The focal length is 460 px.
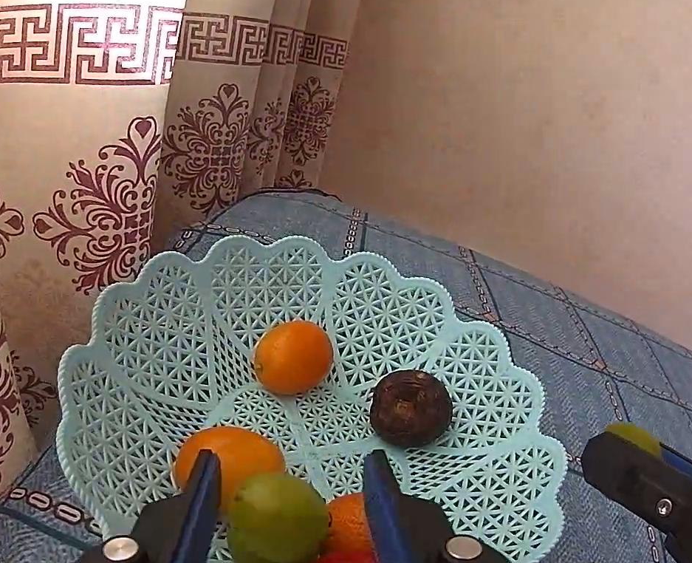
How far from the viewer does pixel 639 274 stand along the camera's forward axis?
1.09 m

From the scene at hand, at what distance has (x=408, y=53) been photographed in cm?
95.1

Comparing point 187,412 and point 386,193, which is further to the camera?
point 386,193

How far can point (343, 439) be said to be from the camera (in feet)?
0.71

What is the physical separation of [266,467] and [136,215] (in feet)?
0.63

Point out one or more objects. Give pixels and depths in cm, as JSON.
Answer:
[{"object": "pale blue lattice basket", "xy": [478, 346], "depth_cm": 24.2}]

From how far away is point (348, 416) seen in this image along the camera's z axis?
0.23 m

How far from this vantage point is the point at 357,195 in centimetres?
112.8

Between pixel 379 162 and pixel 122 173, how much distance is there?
891 mm

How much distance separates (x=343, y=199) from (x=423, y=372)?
945mm

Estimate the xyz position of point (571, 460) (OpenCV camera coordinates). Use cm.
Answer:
(15.3, 11.1, 25.8)

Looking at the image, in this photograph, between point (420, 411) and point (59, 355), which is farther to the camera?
point (59, 355)

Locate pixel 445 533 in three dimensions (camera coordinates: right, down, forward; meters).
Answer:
(0.022, 0.051, 0.082)

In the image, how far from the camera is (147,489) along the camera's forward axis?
0.15 meters

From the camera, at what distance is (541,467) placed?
0.588 feet

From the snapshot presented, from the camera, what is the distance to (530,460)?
0.19 meters

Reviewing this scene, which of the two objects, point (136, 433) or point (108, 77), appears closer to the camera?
point (136, 433)

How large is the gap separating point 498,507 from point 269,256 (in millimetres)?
175
